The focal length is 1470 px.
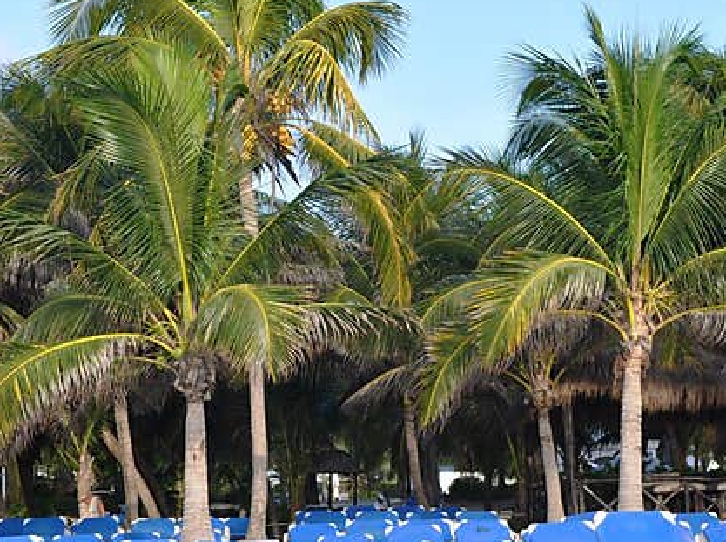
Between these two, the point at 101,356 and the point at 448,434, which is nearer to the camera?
the point at 101,356

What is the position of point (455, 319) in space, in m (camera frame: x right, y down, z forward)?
(1.13, 0.60, 17.99)

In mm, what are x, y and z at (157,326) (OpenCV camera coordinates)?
(-2243, 609, 16087)

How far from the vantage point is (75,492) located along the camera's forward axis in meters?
34.3

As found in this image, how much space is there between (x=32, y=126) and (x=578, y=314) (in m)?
8.75

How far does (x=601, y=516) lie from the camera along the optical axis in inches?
466

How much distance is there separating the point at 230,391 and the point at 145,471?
2507mm

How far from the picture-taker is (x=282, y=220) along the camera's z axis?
15672 mm

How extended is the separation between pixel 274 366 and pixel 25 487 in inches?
674

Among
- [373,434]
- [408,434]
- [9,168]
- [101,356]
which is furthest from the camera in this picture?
[373,434]

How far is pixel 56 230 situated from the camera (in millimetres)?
15969

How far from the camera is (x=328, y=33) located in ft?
60.9

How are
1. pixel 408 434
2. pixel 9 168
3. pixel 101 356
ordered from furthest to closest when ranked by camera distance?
1. pixel 408 434
2. pixel 9 168
3. pixel 101 356

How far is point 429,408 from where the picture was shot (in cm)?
1664

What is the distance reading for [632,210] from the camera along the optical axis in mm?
15537

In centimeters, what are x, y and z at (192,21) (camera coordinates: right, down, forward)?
(-211, -308, 1827)

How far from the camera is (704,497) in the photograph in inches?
992

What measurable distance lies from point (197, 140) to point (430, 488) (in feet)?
46.9

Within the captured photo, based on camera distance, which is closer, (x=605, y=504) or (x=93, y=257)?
(x=93, y=257)

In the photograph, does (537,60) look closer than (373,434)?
Yes

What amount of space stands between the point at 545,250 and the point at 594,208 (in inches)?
28.0

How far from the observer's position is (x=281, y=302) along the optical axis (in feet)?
50.2

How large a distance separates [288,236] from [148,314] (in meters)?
1.75
